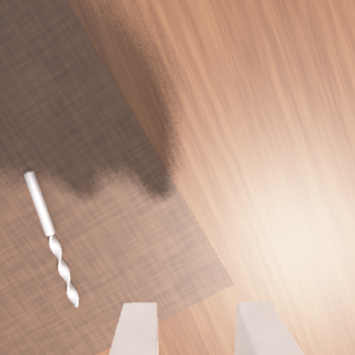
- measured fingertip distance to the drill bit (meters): 0.106
